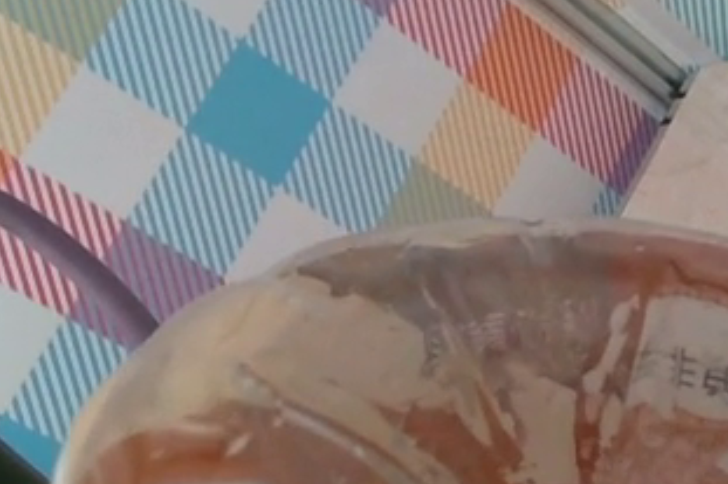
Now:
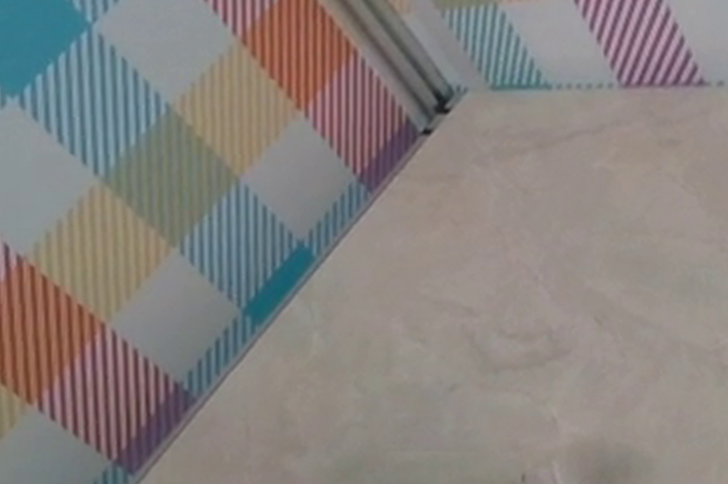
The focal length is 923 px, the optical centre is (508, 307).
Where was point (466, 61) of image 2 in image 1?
[693, 39]
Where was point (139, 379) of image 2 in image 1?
hidden
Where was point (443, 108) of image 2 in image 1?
[678, 93]
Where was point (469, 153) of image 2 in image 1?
[713, 133]
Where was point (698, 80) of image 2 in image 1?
out of view
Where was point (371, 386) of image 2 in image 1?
hidden
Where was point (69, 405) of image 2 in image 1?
hidden
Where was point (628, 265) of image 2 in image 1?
out of view
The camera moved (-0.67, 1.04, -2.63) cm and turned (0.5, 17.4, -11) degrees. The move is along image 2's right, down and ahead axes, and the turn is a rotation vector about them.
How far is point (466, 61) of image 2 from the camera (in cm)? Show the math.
In image 1: (693, 39)
Lens distortion: small
Corrected for the turn = (693, 39) rotated by (-0.5, -17.4, 11) degrees = (457, 66)
Shift in x = 457 - 466 = -9 px, too small to triangulate
Depth by eye ~ 87.1 cm
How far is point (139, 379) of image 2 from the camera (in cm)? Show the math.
In image 1: hidden, so can't triangulate
Depth by eye ~ 80.6 cm
